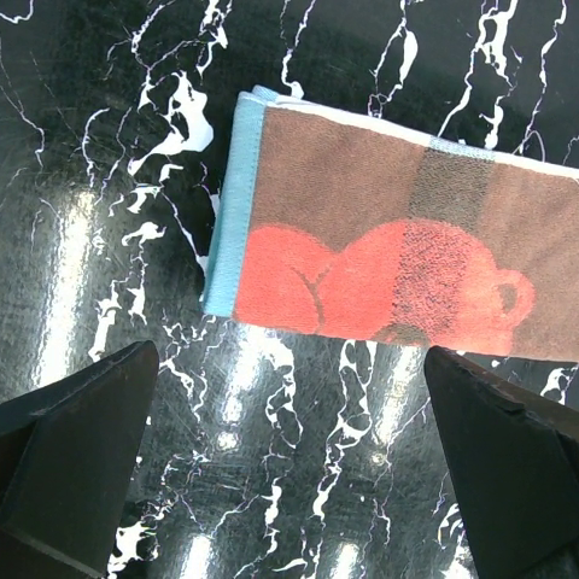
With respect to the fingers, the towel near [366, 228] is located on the right.
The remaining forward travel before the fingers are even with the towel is 5.1 in.
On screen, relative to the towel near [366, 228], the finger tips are lower.
